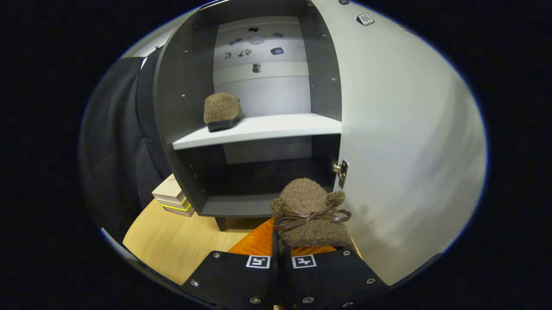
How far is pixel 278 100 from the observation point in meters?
0.45

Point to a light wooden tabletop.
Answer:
(172,241)

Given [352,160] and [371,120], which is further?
[352,160]

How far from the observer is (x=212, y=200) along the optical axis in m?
0.32

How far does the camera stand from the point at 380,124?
131mm

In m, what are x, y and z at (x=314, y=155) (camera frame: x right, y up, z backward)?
(0.114, 0.019, -0.460)

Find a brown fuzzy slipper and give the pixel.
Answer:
(310, 215)

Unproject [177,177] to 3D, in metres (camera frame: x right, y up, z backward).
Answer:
(-0.204, -0.038, -0.226)

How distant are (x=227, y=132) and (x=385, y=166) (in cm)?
24.6

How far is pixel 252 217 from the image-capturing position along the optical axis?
0.27 meters

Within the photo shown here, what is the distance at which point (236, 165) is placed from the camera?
484 mm

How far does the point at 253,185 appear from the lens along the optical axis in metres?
0.37

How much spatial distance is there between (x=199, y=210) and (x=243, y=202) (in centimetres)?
11.0

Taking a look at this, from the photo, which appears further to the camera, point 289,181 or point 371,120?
point 289,181

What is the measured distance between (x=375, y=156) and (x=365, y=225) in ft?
0.42

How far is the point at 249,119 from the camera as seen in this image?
403 mm

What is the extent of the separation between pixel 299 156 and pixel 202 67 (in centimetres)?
48.6

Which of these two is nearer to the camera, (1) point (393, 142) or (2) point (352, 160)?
(1) point (393, 142)

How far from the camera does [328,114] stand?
0.32m
